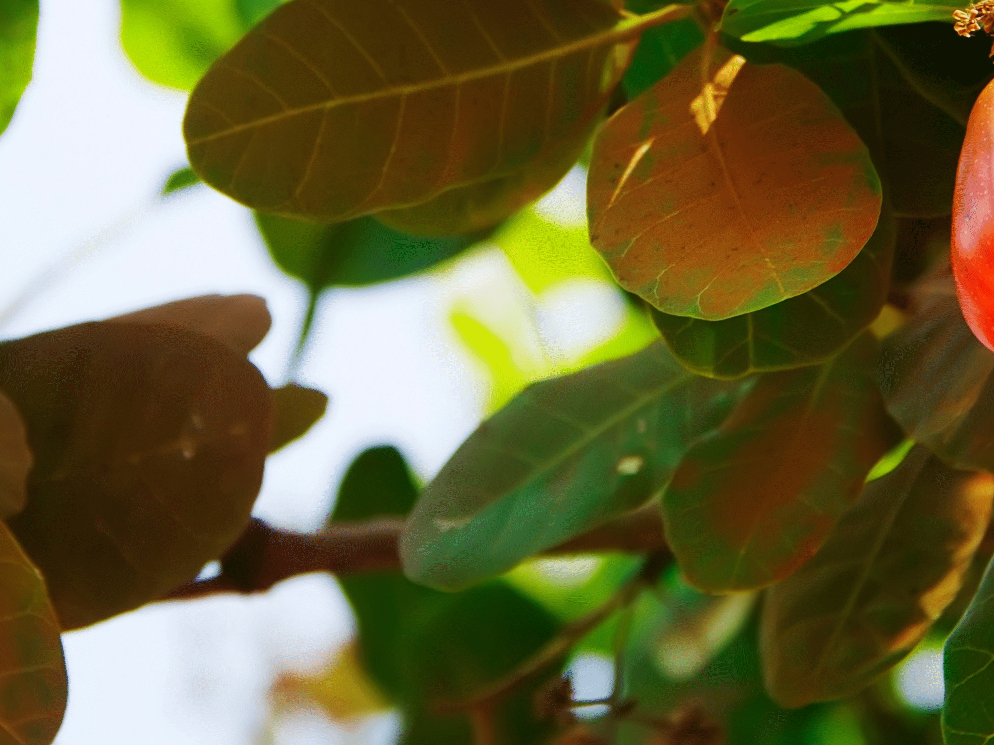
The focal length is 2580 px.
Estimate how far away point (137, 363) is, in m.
0.818
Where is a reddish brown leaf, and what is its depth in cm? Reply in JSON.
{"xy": [730, 188], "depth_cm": 65.8}
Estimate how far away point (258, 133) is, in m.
0.685
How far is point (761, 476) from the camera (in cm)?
74.4
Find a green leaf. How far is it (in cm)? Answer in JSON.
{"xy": [399, 92], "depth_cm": 70.3}
